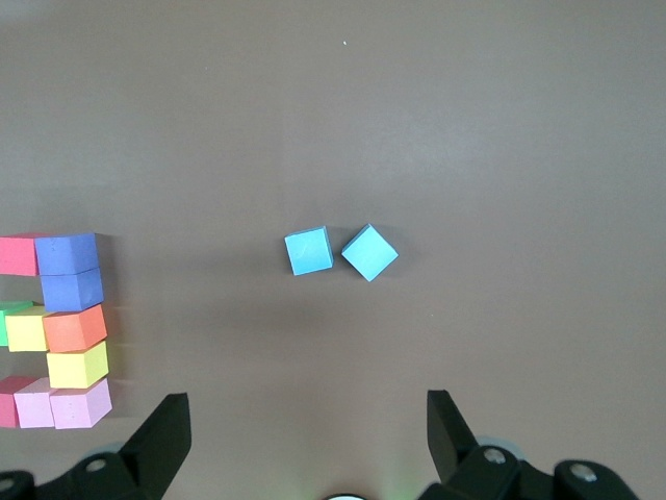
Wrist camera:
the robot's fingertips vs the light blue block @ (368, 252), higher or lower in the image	lower
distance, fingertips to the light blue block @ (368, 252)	44.9 cm
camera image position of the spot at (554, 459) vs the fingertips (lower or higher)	lower
